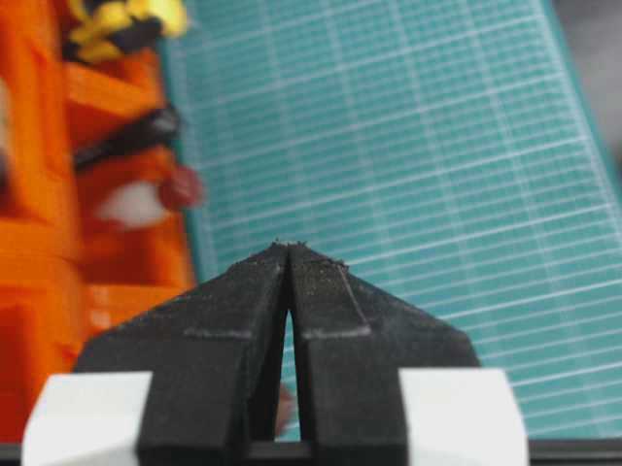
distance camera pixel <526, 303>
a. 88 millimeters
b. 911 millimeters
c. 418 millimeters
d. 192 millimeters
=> c
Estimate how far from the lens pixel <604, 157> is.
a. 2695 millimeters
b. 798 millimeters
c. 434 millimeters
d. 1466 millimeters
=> c
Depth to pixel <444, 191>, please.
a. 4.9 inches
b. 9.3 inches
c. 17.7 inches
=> c
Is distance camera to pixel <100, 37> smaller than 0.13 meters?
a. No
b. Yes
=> a
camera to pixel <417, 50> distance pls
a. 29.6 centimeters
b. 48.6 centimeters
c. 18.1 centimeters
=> b
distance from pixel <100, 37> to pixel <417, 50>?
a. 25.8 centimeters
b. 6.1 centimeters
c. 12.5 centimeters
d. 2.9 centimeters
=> a
